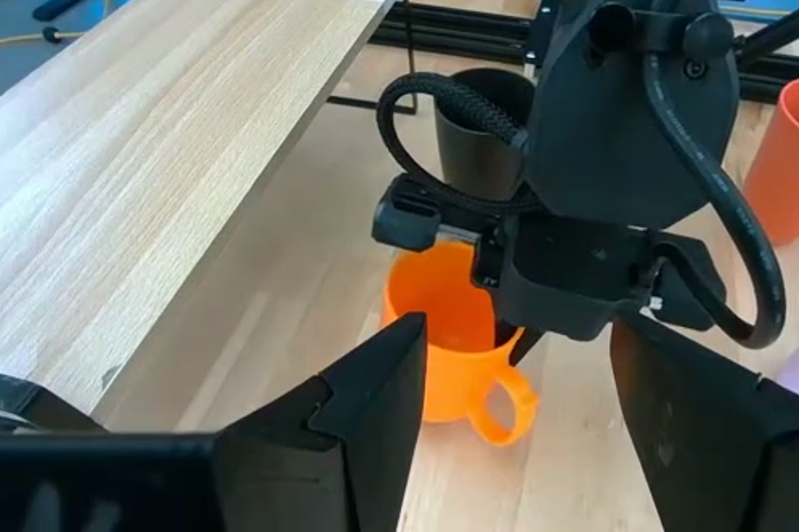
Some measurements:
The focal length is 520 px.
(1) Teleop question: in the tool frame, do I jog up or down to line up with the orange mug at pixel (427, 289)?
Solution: To aim directly at the orange mug at pixel (427, 289), the end effector must shift, in its own frame, down.
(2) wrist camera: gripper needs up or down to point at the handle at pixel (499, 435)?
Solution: It has to go down to point at the handle at pixel (499, 435).
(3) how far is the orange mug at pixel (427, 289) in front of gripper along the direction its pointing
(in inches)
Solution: Estimated 8.2 inches.
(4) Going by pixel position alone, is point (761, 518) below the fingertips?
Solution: Yes.
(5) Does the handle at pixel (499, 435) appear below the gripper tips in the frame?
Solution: Yes.
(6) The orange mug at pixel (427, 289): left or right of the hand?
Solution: For the orange mug at pixel (427, 289), it's left.
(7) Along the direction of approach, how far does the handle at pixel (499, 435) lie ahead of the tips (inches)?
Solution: Around 7.0 inches forward.
